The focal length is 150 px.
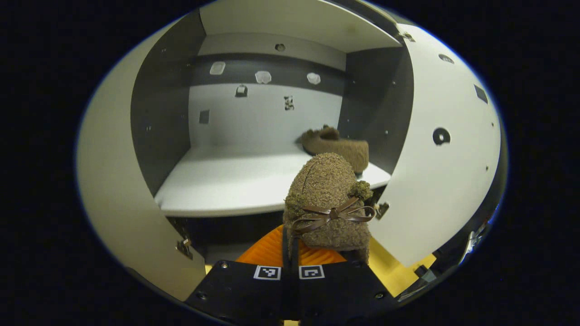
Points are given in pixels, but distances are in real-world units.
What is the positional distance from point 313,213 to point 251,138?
0.352 meters

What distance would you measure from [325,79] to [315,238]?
483mm

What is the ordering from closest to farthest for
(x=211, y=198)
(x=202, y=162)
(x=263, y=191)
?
(x=211, y=198), (x=263, y=191), (x=202, y=162)

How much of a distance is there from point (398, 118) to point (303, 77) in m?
0.297

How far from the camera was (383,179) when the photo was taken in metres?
0.277

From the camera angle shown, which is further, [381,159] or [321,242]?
[381,159]

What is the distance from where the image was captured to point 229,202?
0.175 metres

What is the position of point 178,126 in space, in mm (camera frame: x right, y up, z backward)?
(-251, 101, -243)

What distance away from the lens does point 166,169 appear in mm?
190

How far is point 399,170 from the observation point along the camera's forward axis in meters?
0.260

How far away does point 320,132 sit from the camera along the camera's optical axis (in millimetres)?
322

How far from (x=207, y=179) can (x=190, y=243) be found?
0.474 ft

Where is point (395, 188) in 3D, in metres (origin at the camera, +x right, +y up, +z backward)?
(0.244, -0.059, -0.268)

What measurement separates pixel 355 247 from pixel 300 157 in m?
0.279

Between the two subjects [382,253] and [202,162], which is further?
[382,253]

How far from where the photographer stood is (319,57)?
32.9cm

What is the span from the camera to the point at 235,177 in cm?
23.7

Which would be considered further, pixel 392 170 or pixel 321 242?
pixel 392 170

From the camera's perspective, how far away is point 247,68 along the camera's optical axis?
29.2cm

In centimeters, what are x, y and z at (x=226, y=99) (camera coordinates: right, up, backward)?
(-17.0, 20.2, -32.3)

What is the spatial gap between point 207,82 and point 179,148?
0.209 m

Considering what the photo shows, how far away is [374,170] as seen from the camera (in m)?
0.321

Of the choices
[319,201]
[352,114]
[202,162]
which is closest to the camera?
[319,201]
